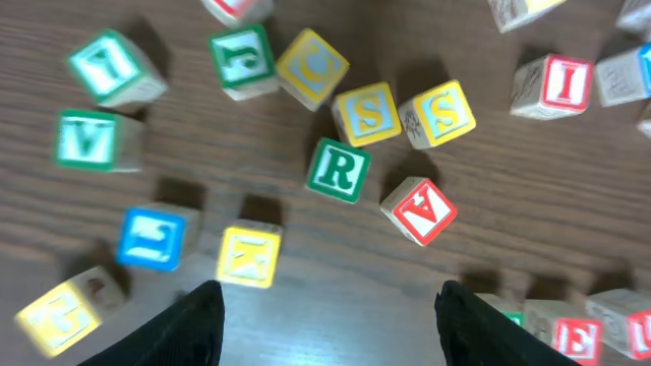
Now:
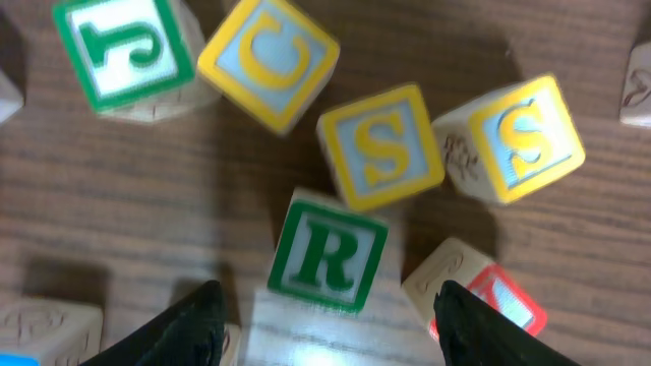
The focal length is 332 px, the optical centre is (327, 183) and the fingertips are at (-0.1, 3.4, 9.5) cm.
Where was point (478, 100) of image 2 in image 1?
[422, 93]
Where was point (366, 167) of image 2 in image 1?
[360, 122]
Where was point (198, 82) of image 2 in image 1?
[277, 77]
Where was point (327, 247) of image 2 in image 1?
[338, 163]
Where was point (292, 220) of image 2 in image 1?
[320, 150]
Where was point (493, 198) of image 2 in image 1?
[428, 145]
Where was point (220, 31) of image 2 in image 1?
[288, 52]
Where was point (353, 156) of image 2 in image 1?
[354, 116]
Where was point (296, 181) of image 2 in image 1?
[321, 135]
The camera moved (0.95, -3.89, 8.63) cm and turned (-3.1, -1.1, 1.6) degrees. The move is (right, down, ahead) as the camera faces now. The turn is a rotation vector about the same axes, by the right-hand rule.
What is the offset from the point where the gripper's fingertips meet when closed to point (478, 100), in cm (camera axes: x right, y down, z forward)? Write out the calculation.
In image 1: (422, 93)
Lens distortion: small
Without the rotation = (422, 93) rotated by (3.1, 1.1, -1.6) degrees = (428, 70)
Shift in x = 428 − 478 = -50 px
Pixels from centre = 428 − 327 = 101 px
Depth = (focal length × move right − pixels from centre × move ahead) / shift = (332 × 0.95 − 101 × 8.63) / (-50) = (315.4 − 871.63) / (-50) = -556.23 / (-50) = 11.1 cm
Right of the camera = (x − centre x) × depth / focal length = (478 − 327) × 11.1 / 332 = 5.0 cm
Down from the camera = (y − centre y) × depth / focal length = (100 − 183) × 11.1 / 332 = -2.8 cm
From the fingertips = (right, down, depth) − fingertips = (5.0, -2.8, 11.1) − (-0.1, 3.4, 9.5) = (5.1, -6.2, 1.6) cm
Would the fingertips close on that exact spot? no
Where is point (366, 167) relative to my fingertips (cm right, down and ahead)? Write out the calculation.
In image 1: (360, 122)
Lens distortion: small
Without the rotation = (360, 122) rotated by (3.1, 1.1, -1.6) degrees = (365, 102)
Shift in y = 102 − 167 = -65 px
Pixels from centre = 102 − 183 = -81 px
Depth = (focal length × move down − pixels from centre × move ahead) / shift = (332 × (-3.89) − (-81) × 8.63) / (-65) = (-1291.48 − (-699.03)) / (-65) = -592.45 / (-65) = 9.1 cm
Right of the camera = (x − centre x) × depth / focal length = (366 − 327) × 9.1 / 332 = 1.1 cm
Down from the camera = (y − centre y) × depth / focal length = (167 − 183) × 9.1 / 332 = -0.4 cm
From the fingertips = (right, down, depth) − fingertips = (1.1, -0.4, 9.1) − (-0.1, 3.4, 9.5) = (1.2, -3.8, -0.4) cm
Would the fingertips close on that exact spot? no
